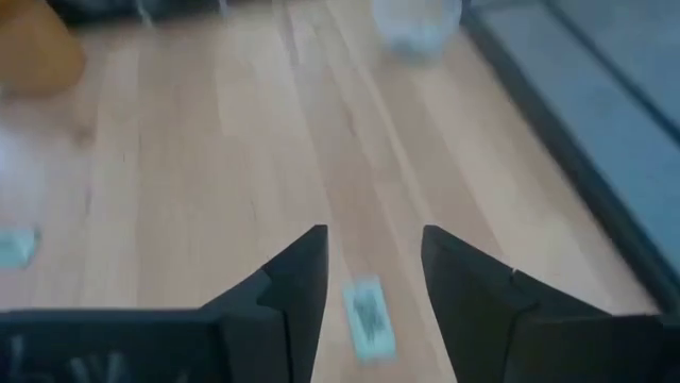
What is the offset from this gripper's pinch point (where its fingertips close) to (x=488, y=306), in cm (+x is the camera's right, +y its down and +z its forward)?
(1.9, 0.5, -4.1)

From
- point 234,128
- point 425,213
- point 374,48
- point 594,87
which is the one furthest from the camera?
point 594,87

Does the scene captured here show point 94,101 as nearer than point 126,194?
No

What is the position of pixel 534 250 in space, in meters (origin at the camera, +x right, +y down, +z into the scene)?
(0.178, 0.056, 0.311)

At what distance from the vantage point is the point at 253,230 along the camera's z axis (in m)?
0.33

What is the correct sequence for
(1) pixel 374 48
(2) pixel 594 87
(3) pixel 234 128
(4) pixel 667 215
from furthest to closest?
(2) pixel 594 87 > (4) pixel 667 215 > (1) pixel 374 48 > (3) pixel 234 128

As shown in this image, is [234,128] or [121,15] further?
[121,15]

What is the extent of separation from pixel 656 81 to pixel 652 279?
6.155 ft

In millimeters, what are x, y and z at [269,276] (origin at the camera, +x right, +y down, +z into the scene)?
(-15, 18, 71)

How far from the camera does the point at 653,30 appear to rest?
176.6cm

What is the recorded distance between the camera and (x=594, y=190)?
32.7cm

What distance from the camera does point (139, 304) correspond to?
296 mm

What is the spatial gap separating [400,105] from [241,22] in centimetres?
26.5

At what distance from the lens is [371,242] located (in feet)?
1.05

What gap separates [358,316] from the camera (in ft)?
0.94

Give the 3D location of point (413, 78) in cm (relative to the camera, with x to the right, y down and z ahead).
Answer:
(9.1, -13.8, 42.5)

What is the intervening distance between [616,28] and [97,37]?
231.2 centimetres

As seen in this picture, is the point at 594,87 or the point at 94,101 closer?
the point at 94,101

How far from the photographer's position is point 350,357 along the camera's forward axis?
270mm

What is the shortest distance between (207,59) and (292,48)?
0.11 meters

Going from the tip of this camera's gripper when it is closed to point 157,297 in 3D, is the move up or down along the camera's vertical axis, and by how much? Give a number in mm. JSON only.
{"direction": "down", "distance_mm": 77}

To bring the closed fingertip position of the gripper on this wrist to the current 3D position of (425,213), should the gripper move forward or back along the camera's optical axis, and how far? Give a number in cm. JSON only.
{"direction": "forward", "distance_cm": 22.5}

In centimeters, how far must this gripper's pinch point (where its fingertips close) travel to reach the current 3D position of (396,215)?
22.9

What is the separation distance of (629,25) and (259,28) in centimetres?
220.3

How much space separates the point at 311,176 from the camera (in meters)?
0.36

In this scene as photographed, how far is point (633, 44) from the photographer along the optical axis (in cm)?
172.0

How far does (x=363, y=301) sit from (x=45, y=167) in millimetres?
371
